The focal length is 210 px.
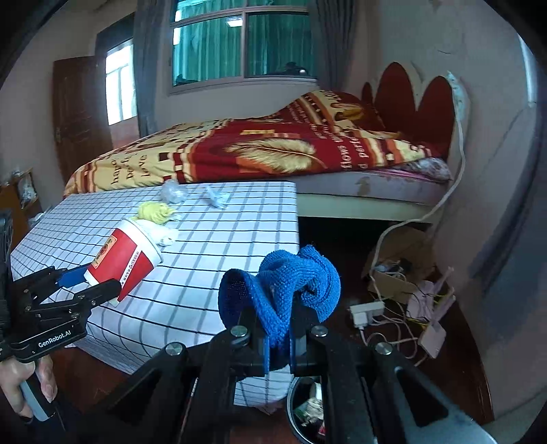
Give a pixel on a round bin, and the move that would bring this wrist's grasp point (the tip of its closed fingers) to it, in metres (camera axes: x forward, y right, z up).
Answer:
[309, 406], offset (0.216, 0.073, -0.343)

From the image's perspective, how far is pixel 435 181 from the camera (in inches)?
26.09

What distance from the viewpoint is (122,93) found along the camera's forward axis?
72.62 inches

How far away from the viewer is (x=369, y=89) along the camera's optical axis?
1382mm

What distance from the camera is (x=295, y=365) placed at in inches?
2.48

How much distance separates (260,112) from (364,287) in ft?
5.929

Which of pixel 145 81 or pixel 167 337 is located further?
pixel 145 81

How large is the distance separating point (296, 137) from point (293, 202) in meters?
0.354

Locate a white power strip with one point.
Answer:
(368,313)

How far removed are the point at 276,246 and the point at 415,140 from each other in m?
0.870

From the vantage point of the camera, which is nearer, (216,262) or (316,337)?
(316,337)

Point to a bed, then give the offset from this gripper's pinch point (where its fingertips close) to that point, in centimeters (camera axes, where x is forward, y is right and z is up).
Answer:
(259, 150), offset (53.9, -5.6, 32.4)

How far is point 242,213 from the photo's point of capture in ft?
1.587

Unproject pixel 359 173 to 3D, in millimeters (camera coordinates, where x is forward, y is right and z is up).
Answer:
(671, 291, 217)

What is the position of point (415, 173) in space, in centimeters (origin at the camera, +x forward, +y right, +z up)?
(66.8, 55.3, 24.4)

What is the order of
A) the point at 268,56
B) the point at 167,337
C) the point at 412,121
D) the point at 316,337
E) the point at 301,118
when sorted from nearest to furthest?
the point at 316,337 < the point at 167,337 < the point at 412,121 < the point at 301,118 < the point at 268,56

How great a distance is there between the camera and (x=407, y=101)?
0.871m

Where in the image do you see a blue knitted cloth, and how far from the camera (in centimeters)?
(287, 293), 8.9 centimeters

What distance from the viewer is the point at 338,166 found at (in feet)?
2.154

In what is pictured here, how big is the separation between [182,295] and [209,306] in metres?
0.051

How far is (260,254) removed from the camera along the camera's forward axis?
14.27 inches
